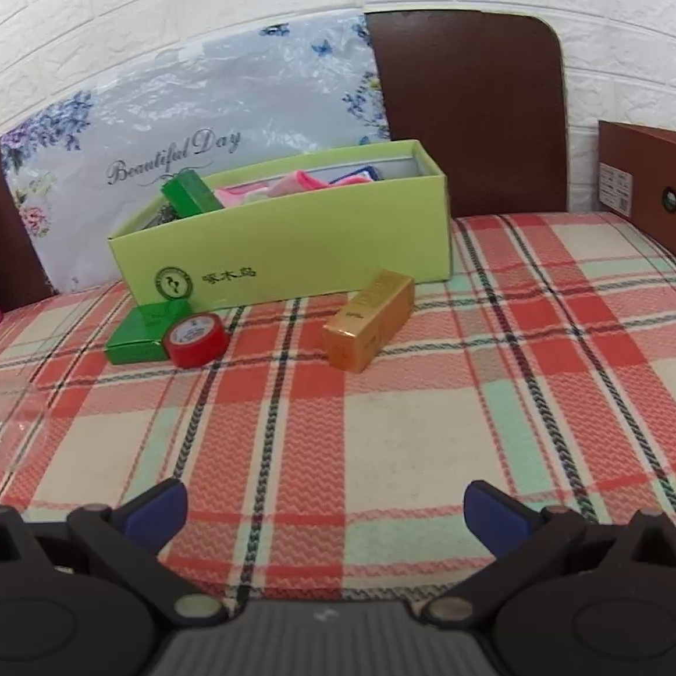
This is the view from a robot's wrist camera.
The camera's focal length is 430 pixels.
<question>In an unaltered print of this photo, which half, left or right, should you tell a friend to check for the red tape roll?</question>
<answer>left</answer>
<question>Of the right or left border of the picture, which does the red tape roll sit nearer to?</question>
<answer>left</answer>
